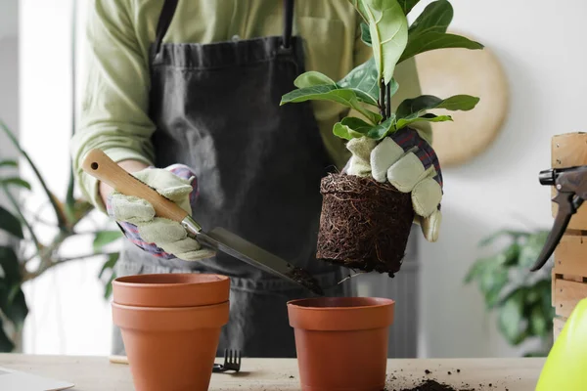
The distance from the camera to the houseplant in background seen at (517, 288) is 235cm.
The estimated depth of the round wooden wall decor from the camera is 259cm.
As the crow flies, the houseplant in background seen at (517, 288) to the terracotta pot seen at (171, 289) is 149cm.
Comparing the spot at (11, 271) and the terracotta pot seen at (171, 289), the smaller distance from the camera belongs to the terracotta pot seen at (171, 289).
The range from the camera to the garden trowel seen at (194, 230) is 117cm.
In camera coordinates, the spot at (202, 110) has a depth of 142cm.
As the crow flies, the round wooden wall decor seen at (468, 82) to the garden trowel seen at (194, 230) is 158cm.
